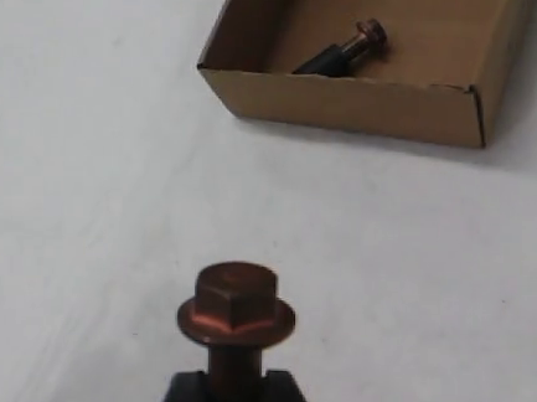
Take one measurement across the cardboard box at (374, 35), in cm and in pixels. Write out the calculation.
Real size ≈ 15.4 cm
Endpoints: (219, 14), (514, 54)
Size in the image = sqrt((514 - 219)^2 + (54 - 14)^2) = 298 px
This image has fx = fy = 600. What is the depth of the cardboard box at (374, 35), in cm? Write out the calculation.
Depth = focal length * real size / size in the image = 600 * 15.4 / 298 = 31.0 cm
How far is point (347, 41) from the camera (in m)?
0.348
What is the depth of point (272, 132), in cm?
36.1
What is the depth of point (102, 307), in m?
0.357
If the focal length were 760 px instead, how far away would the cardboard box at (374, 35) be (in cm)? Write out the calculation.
Depth = focal length * real size / size in the image = 760 * 15.4 / 298 = 39.3 cm
